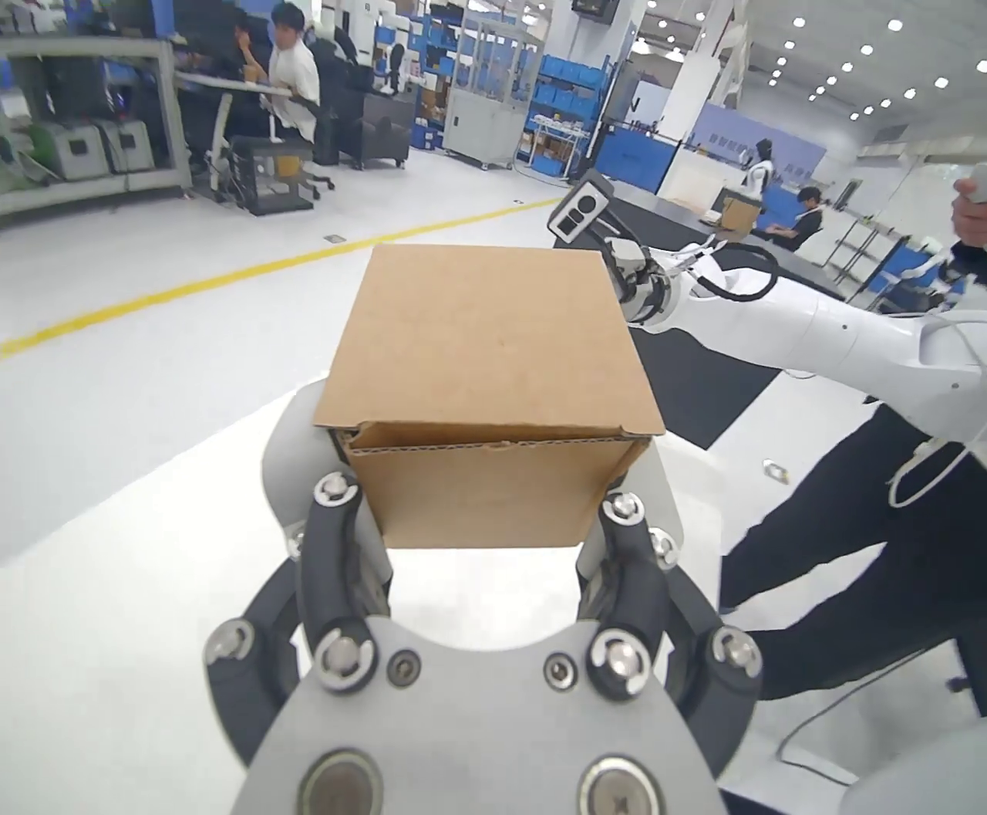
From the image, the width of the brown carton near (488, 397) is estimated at 3.3 inches.
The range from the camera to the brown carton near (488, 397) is 3.6 inches.
